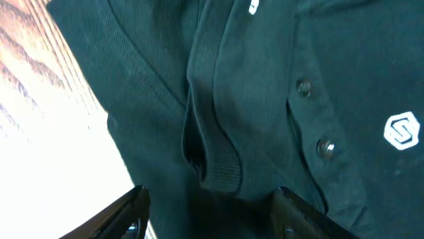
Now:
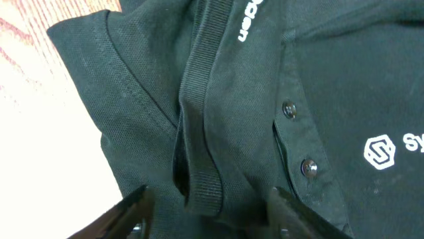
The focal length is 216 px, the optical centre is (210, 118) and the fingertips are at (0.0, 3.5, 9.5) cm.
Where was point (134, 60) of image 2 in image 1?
[138, 34]
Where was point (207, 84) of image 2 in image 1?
[216, 61]
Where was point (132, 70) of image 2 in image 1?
[137, 45]
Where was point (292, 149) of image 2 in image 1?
[307, 128]
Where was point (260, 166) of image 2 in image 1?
[274, 146]
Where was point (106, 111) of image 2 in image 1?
[111, 90]
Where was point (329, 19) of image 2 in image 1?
out of view
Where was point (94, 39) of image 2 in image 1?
[95, 12]
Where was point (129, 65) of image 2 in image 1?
[133, 39]
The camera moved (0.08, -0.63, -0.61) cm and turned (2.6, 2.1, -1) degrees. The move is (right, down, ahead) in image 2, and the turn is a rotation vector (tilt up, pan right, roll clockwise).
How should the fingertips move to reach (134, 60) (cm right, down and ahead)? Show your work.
In image 1: (138, 34)
Lens distortion: small
Corrected for the turn = (138, 34) rotated by (-2.6, -2.1, 1) degrees = (132, 43)
Shift in y = 43 − 60 = -17 px
Pixels from centre = 43 − 118 = -75 px
Depth = (focal length × move down − pixels from centre × move ahead) ÷ shift = (216 × (-0.63) − (-75) × (-0.61)) ÷ (-17) = (-136.08 − 45.75) ÷ (-17) = -181.83 ÷ (-17) = 10.7 cm
Right of the camera = (x − centre x) × depth ÷ focal length = (134 − 210) × 10.7 ÷ 216 = -3.8 cm
Down from the camera = (y − centre y) × depth ÷ focal length = (60 − 118) × 10.7 ÷ 216 = -2.9 cm
From the fingertips = (right, down, depth) − fingertips = (-3.8, -2.9, 10.7) − (0.0, 3.5, 9.5) = (-3.8, -6.4, 1.2) cm
If I closed now, would that point be between the fingertips? no
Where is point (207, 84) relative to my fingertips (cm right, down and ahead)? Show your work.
In image 1: (216, 61)
Lens distortion: small
Corrected for the turn = (216, 61) rotated by (-2.6, -2.1, 1) degrees = (209, 71)
Shift in y = 71 − 84 = -13 px
Pixels from centre = 71 − 118 = -47 px
Depth = (focal length × move down − pixels from centre × move ahead) ÷ shift = (216 × (-0.63) − (-47) × (-0.61)) ÷ (-13) = (-136.08 − 28.67) ÷ (-13) = -164.75 ÷ (-13) = 12.7 cm
Right of the camera = (x − centre x) × depth ÷ focal length = (207 − 210) × 12.7 ÷ 216 = -0.2 cm
Down from the camera = (y − centre y) × depth ÷ focal length = (84 − 118) × 12.7 ÷ 216 = -2.0 cm
From the fingertips = (right, down, depth) − fingertips = (-0.2, -2.0, 12.7) − (0.0, 3.5, 9.5) = (-0.2, -5.5, 3.2) cm
If I closed now, would that point be between the fingertips? no
